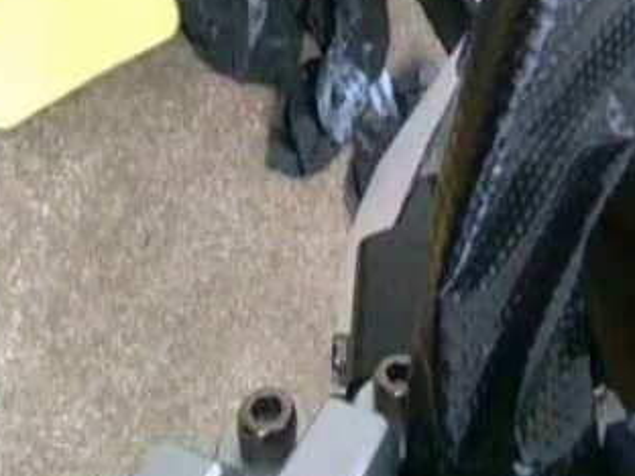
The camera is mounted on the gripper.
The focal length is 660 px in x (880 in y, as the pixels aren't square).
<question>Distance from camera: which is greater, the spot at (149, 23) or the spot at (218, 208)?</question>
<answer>The spot at (218, 208), it's more distant.</answer>
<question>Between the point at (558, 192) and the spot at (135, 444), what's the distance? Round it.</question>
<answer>They're about 38 cm apart.</answer>
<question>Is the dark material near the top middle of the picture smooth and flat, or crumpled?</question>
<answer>It looks crumpled and bunched up.</answer>
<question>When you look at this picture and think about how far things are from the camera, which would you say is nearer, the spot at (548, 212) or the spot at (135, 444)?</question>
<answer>The spot at (548, 212) is nearer.</answer>
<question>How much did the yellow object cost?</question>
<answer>Can't tell from the photo</answer>
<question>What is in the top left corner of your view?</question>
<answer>A flat yellow object with a rounded corner</answer>
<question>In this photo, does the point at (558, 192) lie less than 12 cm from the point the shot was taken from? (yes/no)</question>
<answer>yes</answer>
